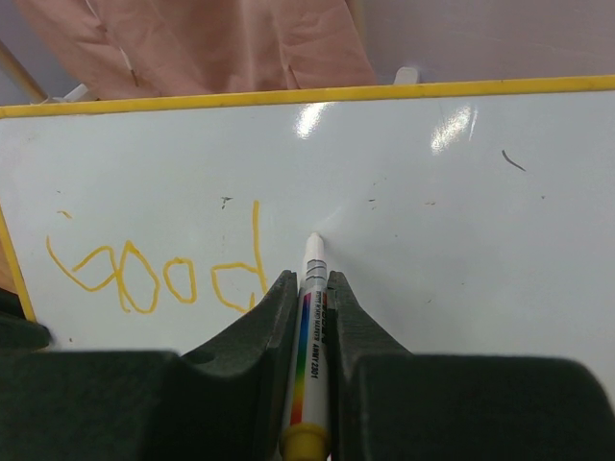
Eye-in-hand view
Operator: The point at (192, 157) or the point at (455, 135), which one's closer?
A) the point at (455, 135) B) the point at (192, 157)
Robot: A)
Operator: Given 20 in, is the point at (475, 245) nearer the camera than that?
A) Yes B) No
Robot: A)
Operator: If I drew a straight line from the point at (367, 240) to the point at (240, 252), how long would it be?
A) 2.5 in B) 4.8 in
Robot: A)
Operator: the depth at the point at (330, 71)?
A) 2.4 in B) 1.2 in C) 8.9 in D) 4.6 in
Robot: C)
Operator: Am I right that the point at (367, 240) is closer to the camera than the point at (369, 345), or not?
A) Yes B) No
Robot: B)
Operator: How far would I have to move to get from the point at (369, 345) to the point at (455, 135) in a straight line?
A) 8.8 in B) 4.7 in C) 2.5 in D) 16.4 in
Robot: B)
